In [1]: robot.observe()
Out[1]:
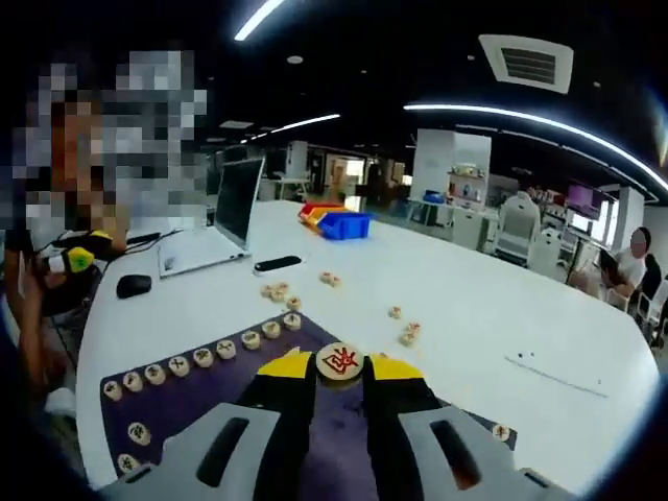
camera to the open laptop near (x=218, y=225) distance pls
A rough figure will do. 725 mm
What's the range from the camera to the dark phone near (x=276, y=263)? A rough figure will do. 510 mm
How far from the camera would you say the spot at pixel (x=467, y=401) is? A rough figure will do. 192 mm
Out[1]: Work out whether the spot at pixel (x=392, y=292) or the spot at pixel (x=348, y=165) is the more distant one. The spot at pixel (x=348, y=165)
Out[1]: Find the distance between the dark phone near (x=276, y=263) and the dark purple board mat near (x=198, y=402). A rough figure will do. 373 mm
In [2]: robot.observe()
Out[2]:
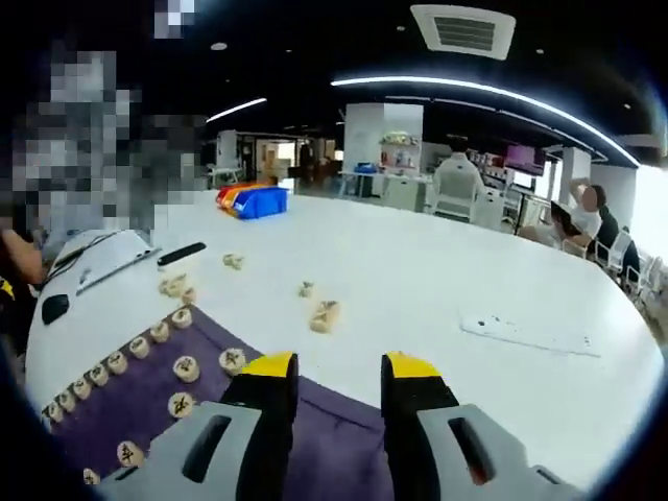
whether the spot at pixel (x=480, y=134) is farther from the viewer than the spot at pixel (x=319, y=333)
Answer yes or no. Yes
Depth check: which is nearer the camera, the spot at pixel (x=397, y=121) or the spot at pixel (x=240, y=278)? The spot at pixel (x=240, y=278)
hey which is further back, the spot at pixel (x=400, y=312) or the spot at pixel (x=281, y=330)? The spot at pixel (x=400, y=312)
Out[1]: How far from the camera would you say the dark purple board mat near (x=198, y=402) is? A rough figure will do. 165 mm
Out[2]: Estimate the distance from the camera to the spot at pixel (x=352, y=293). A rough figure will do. 311 mm
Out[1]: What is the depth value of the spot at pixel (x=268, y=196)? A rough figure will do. 5600 mm
